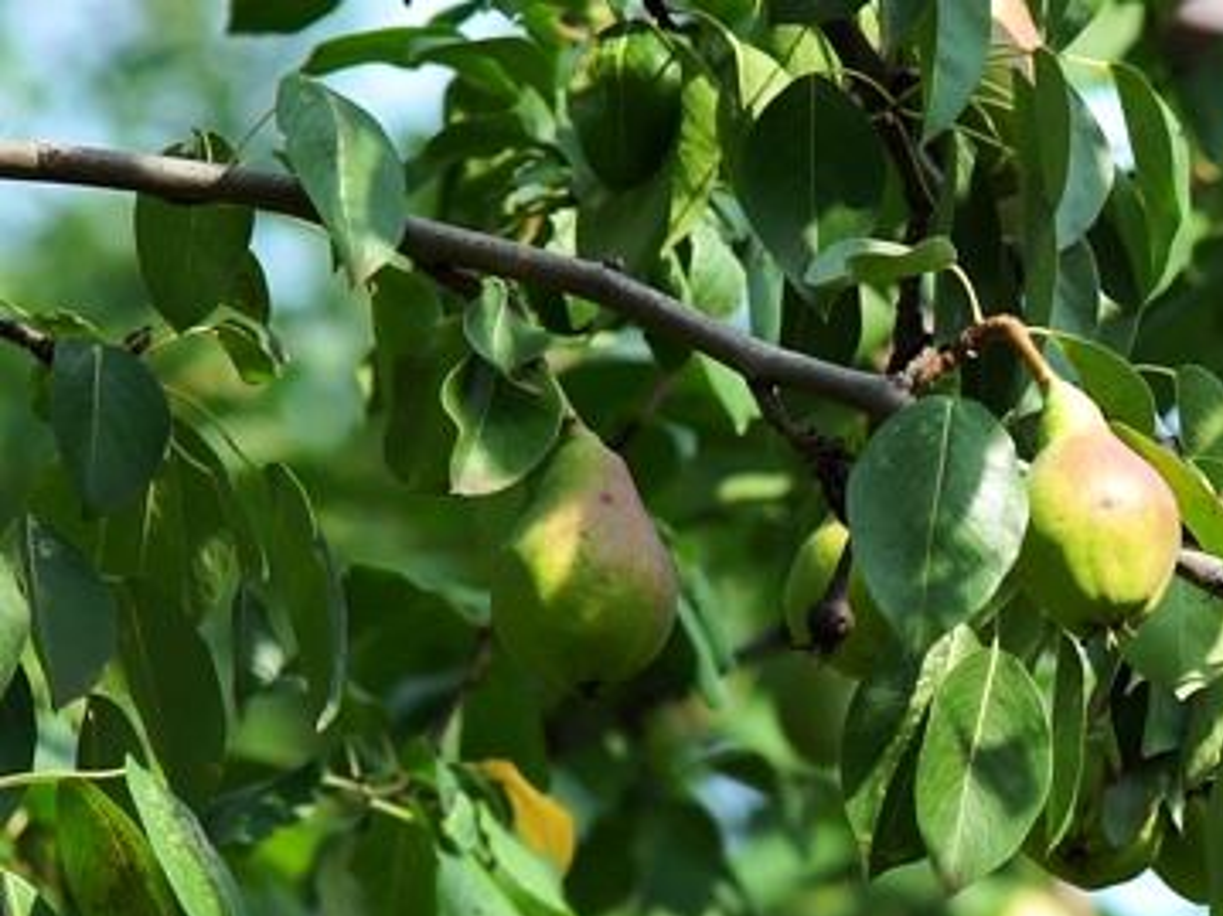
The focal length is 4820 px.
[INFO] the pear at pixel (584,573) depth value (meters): 1.28
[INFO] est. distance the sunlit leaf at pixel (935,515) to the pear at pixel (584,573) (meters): 0.15
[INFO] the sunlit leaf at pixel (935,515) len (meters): 0.06
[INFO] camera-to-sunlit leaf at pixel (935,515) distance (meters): 1.17
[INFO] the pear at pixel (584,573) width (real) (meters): 0.05
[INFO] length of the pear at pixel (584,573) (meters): 0.07
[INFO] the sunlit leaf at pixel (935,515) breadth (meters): 0.04
